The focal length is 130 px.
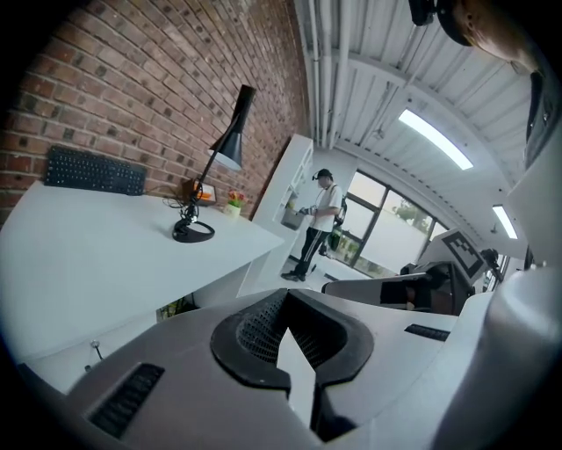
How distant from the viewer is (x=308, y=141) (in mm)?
1463

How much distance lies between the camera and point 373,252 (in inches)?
106.11

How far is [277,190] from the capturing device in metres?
1.561

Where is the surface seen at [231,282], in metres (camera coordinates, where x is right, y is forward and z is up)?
(-0.310, 0.713, -0.338)

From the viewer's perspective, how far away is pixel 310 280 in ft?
7.218

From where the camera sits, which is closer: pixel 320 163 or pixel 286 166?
pixel 286 166

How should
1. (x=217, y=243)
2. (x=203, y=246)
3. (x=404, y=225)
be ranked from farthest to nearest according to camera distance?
(x=404, y=225) > (x=217, y=243) > (x=203, y=246)

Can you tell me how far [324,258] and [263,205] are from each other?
6.276 feet

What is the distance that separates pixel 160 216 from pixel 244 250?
13.81 inches

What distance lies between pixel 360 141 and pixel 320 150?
32.80 inches

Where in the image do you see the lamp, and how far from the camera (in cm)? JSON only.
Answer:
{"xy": [230, 148], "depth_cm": 37.6}

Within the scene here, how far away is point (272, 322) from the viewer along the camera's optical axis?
0.268ft

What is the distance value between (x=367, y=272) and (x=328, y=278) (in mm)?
989

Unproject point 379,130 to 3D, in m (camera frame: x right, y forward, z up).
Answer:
(1.313, 1.361, 1.302)

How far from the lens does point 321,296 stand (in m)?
0.095

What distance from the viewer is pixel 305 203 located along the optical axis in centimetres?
260.2

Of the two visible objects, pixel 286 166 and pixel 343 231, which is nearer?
pixel 286 166

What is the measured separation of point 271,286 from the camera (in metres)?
1.574
